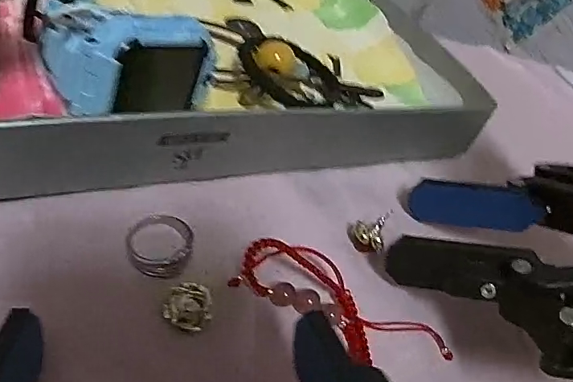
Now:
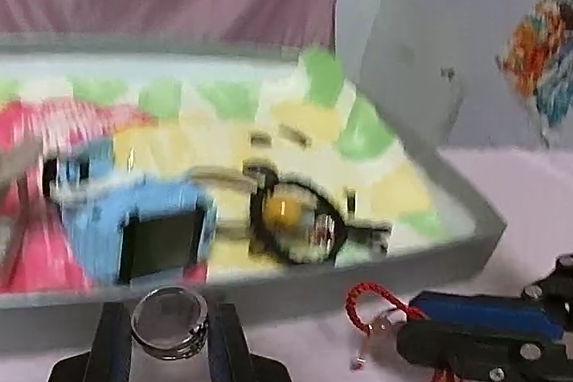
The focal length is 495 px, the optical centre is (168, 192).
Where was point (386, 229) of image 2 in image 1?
[375, 93]
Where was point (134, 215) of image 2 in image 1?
[135, 40]
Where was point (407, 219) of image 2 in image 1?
[391, 90]
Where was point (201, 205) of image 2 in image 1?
[205, 41]
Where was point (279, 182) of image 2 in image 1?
[265, 38]
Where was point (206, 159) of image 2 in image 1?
[188, 11]
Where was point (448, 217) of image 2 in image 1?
[433, 92]
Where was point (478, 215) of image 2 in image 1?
[465, 91]
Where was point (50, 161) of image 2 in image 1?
out of view
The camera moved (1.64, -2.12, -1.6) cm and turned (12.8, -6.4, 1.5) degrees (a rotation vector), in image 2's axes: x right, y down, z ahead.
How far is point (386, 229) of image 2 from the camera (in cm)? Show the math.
Same point in image 1: (375, 93)
Lens distortion: too large to triangulate
Depth by eye ~ 23.5 cm
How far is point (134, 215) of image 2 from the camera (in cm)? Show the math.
Same point in image 1: (135, 40)
Lens distortion: too large to triangulate
Depth by eye ~ 17.3 cm
